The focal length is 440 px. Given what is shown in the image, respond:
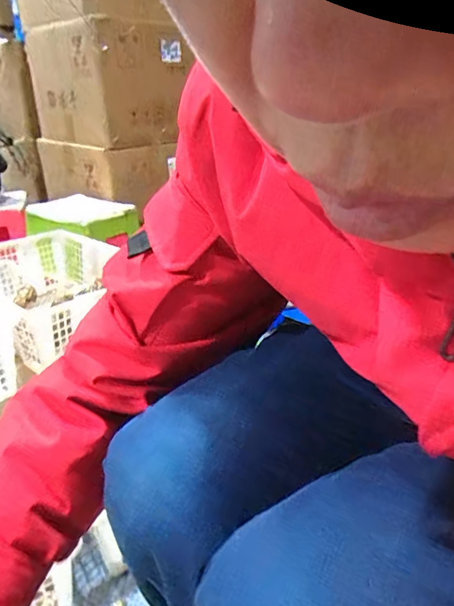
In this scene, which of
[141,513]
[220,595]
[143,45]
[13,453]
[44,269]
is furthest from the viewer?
[143,45]

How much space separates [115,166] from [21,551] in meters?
1.292

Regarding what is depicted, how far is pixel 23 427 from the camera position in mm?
341

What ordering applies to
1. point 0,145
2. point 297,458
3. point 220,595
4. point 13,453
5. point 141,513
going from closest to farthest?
point 220,595, point 141,513, point 297,458, point 13,453, point 0,145

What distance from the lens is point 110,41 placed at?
1310 mm

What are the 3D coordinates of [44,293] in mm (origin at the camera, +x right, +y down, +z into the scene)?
(-496, -25, 1198)

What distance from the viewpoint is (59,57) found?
4.633ft

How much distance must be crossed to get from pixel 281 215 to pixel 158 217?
12.5cm

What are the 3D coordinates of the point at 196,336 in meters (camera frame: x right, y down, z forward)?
(-0.025, 0.027, 0.360)

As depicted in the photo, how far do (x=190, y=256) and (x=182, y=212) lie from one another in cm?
3.0

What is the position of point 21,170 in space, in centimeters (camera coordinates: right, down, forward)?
(-76.8, -49.4, 164.8)

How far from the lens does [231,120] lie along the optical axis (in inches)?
9.64

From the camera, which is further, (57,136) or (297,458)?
(57,136)

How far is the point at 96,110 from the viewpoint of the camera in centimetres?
137.5

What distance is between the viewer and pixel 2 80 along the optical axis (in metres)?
1.641

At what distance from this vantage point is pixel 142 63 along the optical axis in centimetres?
141.2

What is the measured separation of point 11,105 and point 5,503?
1.705 metres

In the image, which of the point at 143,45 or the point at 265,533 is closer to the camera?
the point at 265,533

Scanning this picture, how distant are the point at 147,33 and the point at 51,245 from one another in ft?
2.446

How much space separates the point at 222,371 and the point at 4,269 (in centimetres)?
98.0

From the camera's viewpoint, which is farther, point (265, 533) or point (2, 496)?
point (2, 496)

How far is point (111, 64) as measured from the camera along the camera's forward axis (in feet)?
4.384

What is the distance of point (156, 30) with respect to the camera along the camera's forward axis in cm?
140.1
